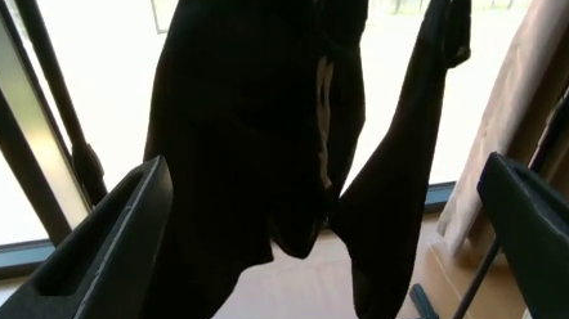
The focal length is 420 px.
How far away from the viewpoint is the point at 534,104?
0.98 m

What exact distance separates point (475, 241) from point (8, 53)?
4.596 ft

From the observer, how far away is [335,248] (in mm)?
1452

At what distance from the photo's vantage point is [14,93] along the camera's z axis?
2.857ft

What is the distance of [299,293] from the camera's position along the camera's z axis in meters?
1.32

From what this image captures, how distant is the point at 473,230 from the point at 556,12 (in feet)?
2.48

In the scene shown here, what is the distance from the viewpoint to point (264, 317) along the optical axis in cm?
125.6

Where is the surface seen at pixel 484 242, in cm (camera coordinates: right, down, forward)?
(67.1, 27.8, 135.8)

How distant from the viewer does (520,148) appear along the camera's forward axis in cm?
107.7

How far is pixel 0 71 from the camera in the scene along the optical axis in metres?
0.82

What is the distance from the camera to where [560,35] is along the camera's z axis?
2.802 feet

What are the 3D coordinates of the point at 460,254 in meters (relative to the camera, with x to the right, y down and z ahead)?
(0.620, 0.333, 1.431)

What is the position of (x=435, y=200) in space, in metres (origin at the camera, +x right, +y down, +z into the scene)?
(0.578, 0.155, 1.569)

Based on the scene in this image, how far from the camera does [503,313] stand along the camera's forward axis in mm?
1269
